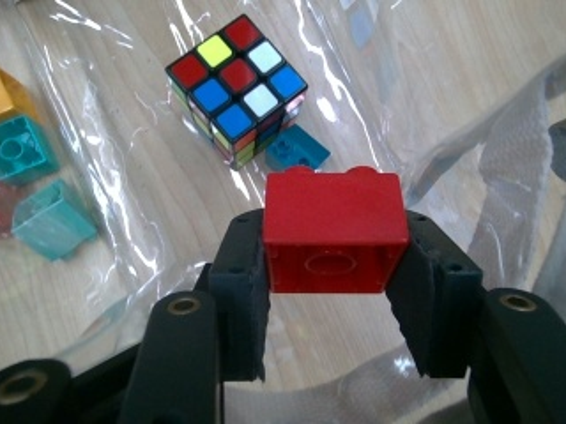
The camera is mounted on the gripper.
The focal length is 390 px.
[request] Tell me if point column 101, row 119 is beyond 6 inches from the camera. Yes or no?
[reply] yes
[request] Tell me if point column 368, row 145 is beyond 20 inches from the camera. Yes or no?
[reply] no
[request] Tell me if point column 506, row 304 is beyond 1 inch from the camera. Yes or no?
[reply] yes
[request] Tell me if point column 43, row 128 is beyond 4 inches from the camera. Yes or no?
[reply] yes
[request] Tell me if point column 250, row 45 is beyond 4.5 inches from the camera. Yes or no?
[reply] yes
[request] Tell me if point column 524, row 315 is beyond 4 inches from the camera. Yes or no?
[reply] no
